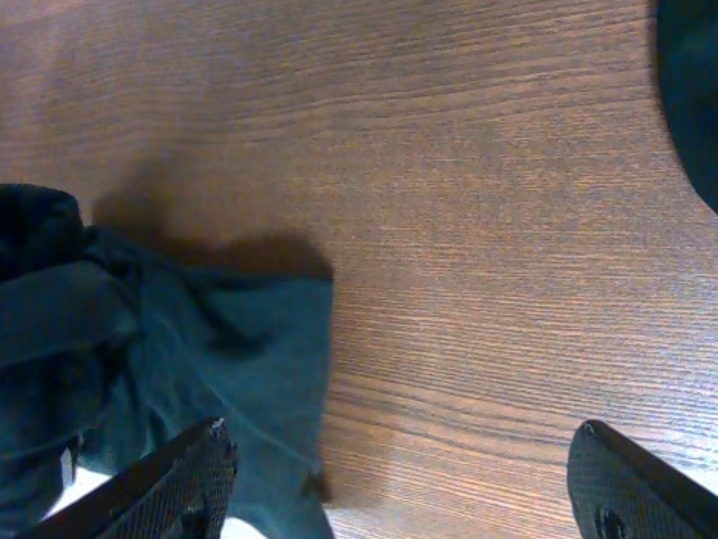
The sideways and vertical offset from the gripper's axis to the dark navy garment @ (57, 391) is 17 centimetres left and 9 centimetres down.
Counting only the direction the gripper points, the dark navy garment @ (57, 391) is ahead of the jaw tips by 12 centimetres.
